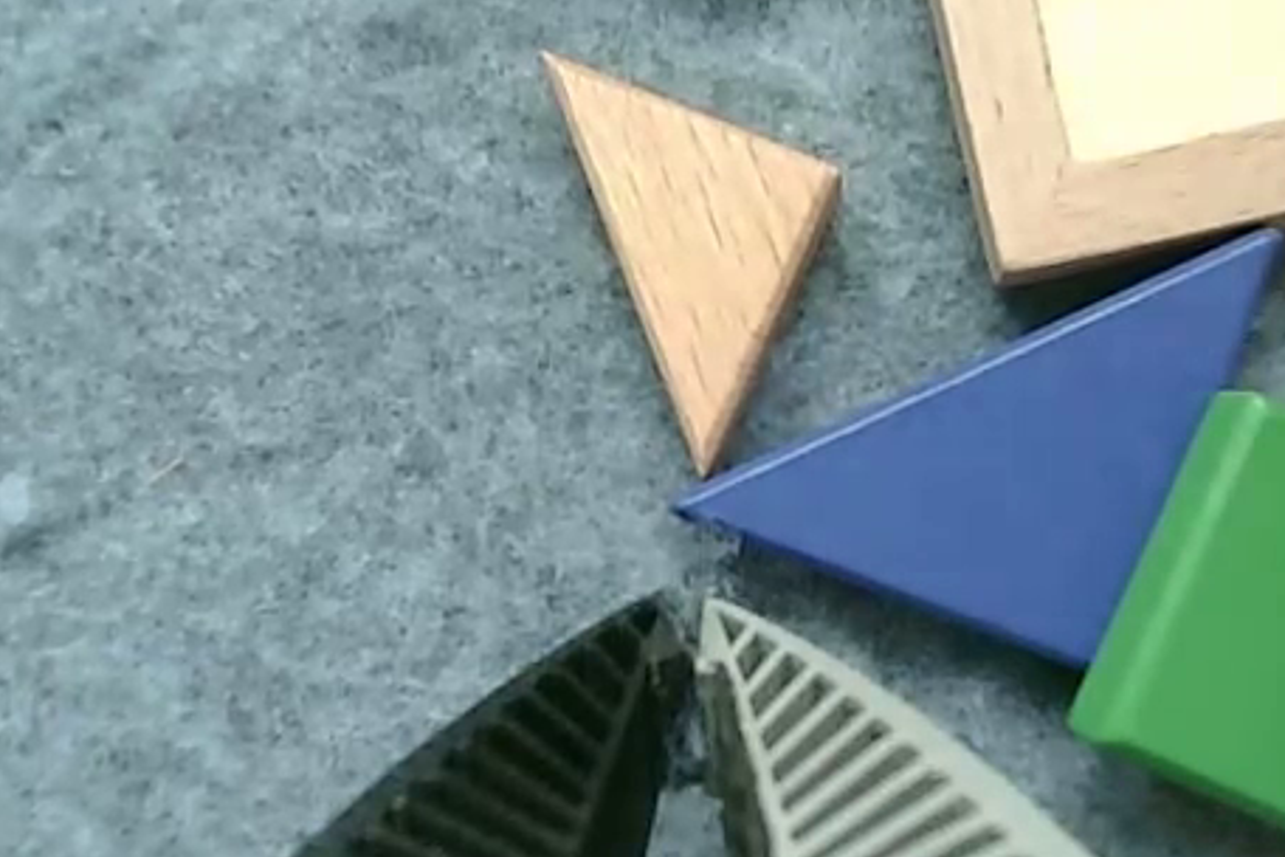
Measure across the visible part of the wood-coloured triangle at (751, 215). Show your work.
Physical size: about 2.4 cm
Edges: (619, 266), (838, 183)
Size in pixels = sqrt((838 - 619)^2 + (266 - 183)^2) = 234 px
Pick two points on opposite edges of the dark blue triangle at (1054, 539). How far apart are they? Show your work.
Physical size: about 2.9 cm
Edges: (975, 366), (1101, 640)
Size in pixels = sqrt((1101 - 975)^2 + (640 - 366)^2) = 302 px
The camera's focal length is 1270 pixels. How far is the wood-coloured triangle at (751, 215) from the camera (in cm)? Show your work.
Depth = focal length * physical size / size in pixels = 1270 * 2.4 / 234 = 13.0 cm
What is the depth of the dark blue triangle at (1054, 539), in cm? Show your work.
Depth = focal length * physical size / size in pixels = 1270 * 2.9 / 302 = 12.2 cm
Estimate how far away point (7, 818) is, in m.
0.141
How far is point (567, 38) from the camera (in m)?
0.143
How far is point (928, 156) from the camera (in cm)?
13.8
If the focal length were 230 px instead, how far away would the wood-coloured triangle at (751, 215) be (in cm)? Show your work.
Depth = focal length * physical size / size in pixels = 230 * 2.4 / 234 = 2.4 cm
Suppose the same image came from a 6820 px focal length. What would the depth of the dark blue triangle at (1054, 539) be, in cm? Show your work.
Depth = focal length * physical size / size in pixels = 6820 * 2.9 / 302 = 65.5 cm
